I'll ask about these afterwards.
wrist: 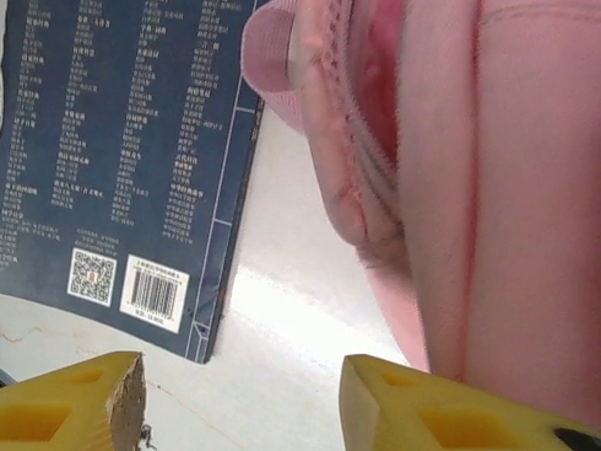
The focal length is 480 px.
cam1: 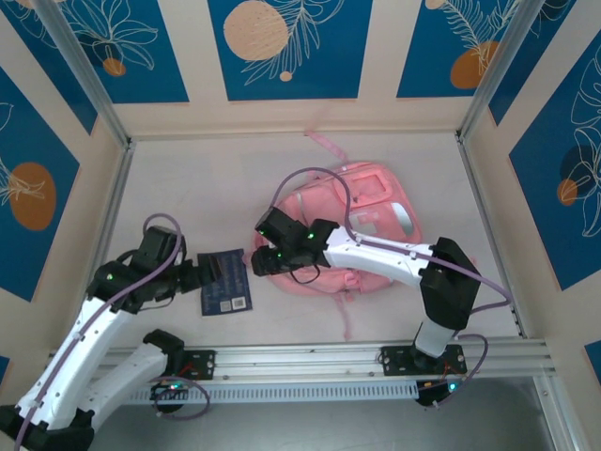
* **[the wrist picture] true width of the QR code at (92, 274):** 0.9 in.
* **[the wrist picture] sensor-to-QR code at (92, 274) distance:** 9.5 in.
